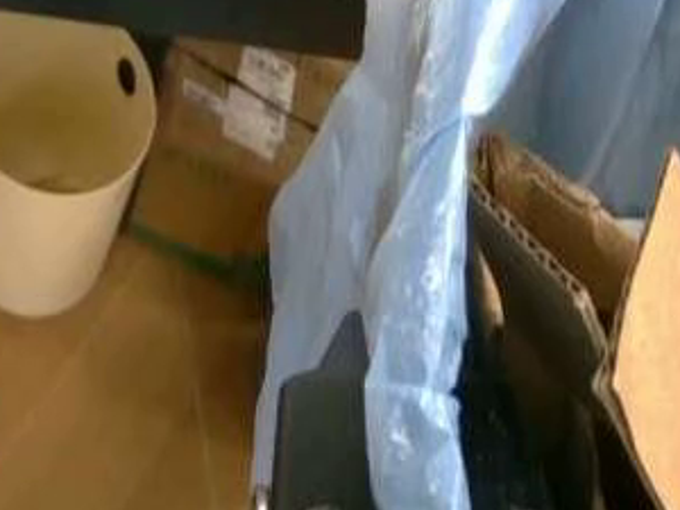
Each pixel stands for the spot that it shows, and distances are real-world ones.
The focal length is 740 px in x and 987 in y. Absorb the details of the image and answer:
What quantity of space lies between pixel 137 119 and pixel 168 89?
0.080 meters

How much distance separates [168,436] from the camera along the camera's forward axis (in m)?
0.964

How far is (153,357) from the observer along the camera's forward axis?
1001 millimetres

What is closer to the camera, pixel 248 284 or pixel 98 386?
pixel 98 386

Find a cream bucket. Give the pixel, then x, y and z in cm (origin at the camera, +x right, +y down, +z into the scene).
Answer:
[44, 150], at (-39.4, -10.3, 98.0)

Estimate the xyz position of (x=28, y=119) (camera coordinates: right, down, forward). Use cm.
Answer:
(-40.4, -13.1, 95.7)

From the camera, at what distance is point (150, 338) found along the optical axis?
101.0 cm

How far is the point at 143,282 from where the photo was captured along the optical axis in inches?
40.90

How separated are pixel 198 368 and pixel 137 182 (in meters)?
0.209

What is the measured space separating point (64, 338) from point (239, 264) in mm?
258

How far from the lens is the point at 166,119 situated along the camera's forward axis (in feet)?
3.106

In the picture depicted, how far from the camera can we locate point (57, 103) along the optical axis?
3.113 feet

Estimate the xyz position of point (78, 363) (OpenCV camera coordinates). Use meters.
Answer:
(-0.344, 0.108, 0.947)

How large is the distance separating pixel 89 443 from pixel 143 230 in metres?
0.255

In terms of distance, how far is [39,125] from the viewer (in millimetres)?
966

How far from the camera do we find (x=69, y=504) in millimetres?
871
